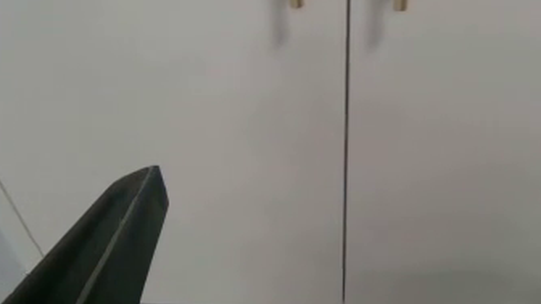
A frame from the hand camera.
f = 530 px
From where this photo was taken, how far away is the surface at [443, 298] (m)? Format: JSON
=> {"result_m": 0.637}
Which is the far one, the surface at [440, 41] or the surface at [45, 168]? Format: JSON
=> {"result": "surface at [45, 168]"}
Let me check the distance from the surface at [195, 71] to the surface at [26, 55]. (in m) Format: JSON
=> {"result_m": 0.146}
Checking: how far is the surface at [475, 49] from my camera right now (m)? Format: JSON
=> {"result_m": 0.430}
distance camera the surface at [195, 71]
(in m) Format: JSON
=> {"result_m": 0.475}
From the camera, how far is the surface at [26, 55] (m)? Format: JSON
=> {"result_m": 0.486}
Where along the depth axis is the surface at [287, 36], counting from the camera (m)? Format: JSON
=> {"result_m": 0.443}
